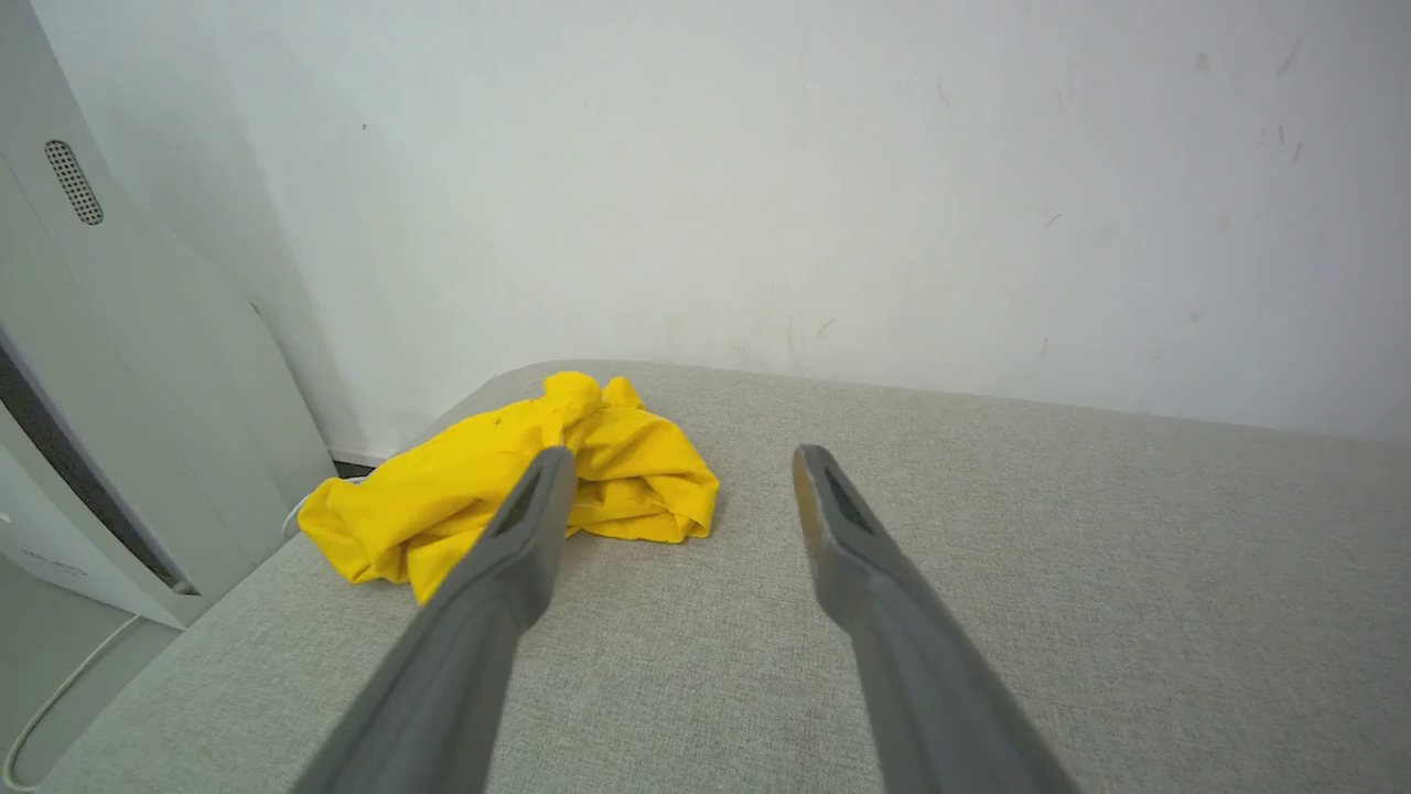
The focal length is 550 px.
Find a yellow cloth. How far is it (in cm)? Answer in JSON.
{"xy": [394, 525], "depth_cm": 25.7}
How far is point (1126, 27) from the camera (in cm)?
43.5
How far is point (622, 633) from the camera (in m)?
0.256
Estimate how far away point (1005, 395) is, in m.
0.617
